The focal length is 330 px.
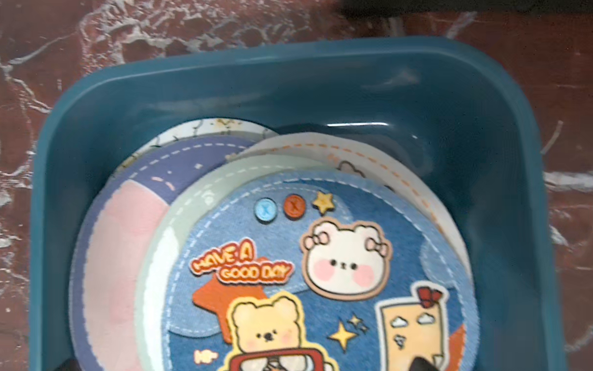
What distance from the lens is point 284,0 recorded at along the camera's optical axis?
0.24 m

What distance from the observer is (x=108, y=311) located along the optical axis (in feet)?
0.61

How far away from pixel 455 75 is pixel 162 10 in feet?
0.66

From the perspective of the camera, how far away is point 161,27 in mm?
237

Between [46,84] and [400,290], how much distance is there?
0.28 meters

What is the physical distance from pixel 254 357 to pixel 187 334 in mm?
42

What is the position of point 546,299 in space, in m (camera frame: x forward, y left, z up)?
(0.165, -0.106, -0.047)

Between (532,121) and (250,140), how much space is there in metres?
0.15

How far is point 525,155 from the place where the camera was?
0.17 meters

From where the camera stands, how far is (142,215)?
0.21 meters

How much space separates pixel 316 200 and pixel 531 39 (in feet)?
0.59

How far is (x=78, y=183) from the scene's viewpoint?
180 millimetres

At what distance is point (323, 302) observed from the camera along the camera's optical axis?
199 millimetres

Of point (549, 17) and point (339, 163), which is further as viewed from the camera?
point (549, 17)

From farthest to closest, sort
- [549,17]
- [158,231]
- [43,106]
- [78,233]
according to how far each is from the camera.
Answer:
[549,17] > [43,106] > [158,231] > [78,233]

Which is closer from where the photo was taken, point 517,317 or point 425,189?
point 517,317

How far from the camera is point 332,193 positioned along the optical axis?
0.21 meters

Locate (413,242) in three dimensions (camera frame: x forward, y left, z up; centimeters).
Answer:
(20.8, -6.6, -3.2)

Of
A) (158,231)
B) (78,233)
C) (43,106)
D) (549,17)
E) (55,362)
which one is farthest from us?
(549,17)

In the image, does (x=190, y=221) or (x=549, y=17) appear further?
(x=549, y=17)

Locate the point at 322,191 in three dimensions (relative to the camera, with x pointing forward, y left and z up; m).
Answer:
(0.206, -0.014, -0.004)

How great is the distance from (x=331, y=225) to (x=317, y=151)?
46 mm

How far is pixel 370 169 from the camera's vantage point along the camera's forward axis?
221 mm
